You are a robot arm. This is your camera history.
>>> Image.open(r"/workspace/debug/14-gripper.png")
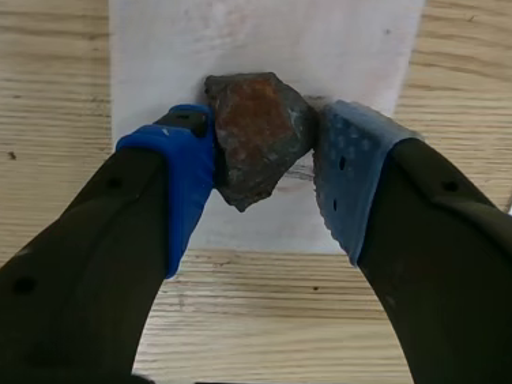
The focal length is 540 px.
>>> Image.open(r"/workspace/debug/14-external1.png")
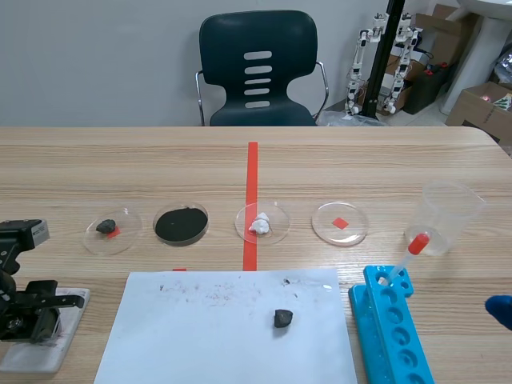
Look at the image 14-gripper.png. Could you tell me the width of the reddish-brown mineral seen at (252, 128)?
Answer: 2.4 centimeters
